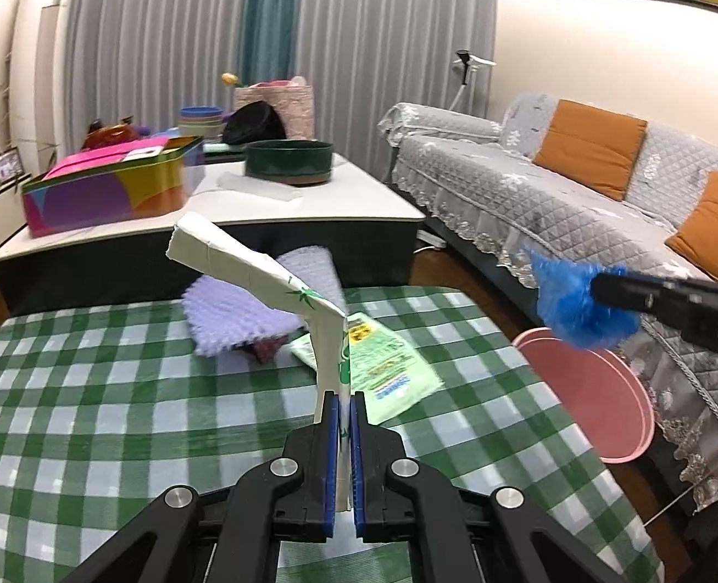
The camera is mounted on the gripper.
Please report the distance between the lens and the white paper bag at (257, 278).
112 millimeters
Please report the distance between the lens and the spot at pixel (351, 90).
1921 millimeters
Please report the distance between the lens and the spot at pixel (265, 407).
261 millimeters
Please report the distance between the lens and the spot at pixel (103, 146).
381 millimeters
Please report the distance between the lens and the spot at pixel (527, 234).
865 millimeters
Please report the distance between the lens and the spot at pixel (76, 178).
279 millimeters
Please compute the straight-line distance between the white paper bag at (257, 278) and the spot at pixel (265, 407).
185 millimeters
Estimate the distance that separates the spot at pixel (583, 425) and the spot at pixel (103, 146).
909 millimeters
